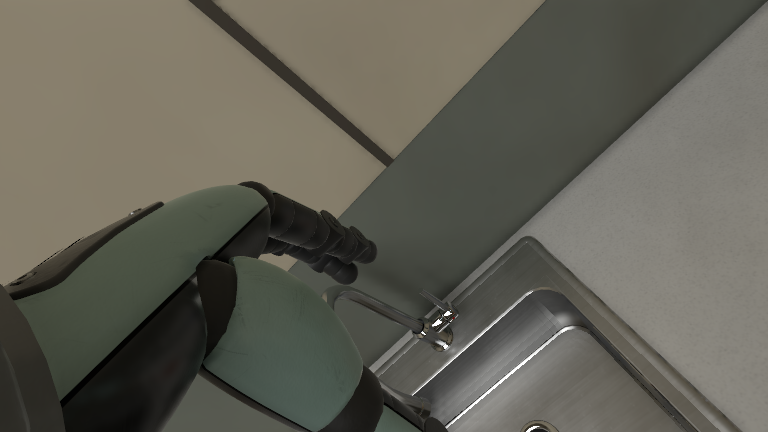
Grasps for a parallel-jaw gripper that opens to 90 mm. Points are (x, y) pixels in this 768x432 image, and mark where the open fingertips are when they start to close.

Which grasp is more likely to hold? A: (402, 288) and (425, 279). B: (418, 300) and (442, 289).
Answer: B

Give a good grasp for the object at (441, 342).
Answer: [[404, 317], [440, 297]]

